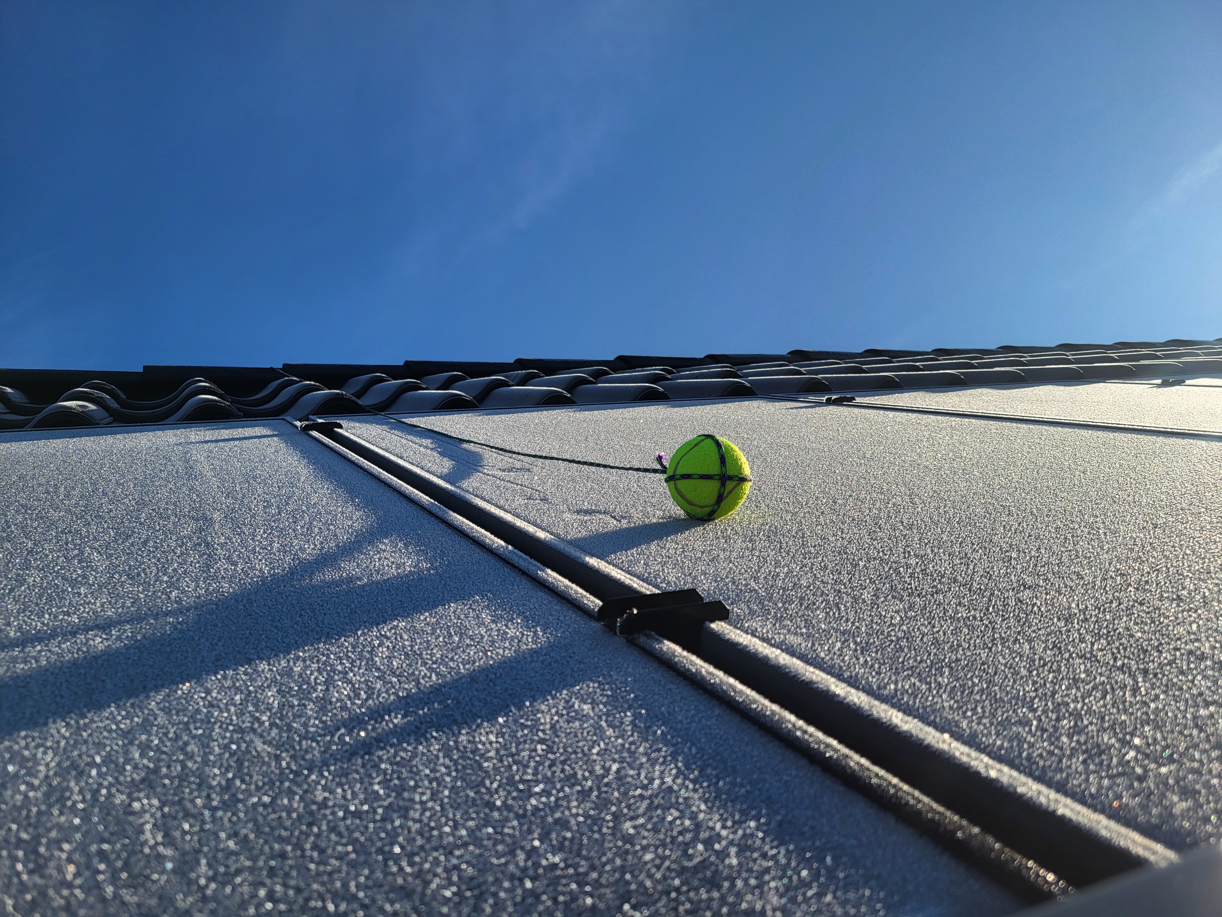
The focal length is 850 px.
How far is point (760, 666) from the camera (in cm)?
43.4
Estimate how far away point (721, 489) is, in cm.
66.7
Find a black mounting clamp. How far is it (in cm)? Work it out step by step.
Location: (663, 615)
Edge pixels: (598, 614), (729, 615)
Size in pixels = sqrt((729 - 598)^2 + (615 - 614)^2) = 131 px
Physical size: about 7.4 cm
Depth = focal length * physical size / size in pixels = 850 * 7.4 / 131 = 48.0 cm
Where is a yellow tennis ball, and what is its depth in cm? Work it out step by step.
Location: (708, 477)
Edge pixels: (694, 438), (722, 516)
Size in pixels = sqrt((722 - 694)^2 + (516 - 438)^2) = 83 px
Physical size: about 6.6 cm
Depth = focal length * physical size / size in pixels = 850 * 6.6 / 83 = 67.6 cm
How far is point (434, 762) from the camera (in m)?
0.373
